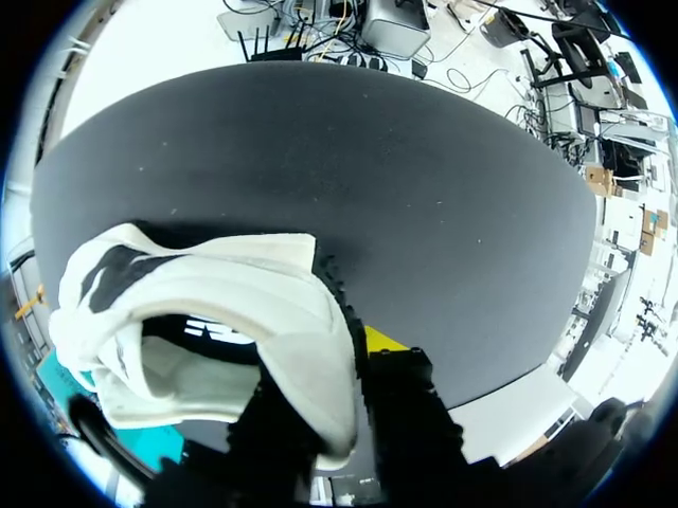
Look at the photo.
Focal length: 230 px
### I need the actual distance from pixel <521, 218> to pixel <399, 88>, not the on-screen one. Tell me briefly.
It's about 7.0 inches.

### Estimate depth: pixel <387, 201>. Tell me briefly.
Pixel <387, 201> sits about 6.2 inches away.

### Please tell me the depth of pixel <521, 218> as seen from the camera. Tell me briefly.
I'd say 7.1 inches.

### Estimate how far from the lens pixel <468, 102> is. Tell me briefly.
About 5.6 inches.

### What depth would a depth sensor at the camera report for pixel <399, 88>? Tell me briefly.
It's 5.3 inches away.

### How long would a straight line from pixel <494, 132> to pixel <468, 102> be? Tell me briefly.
~1.5 inches

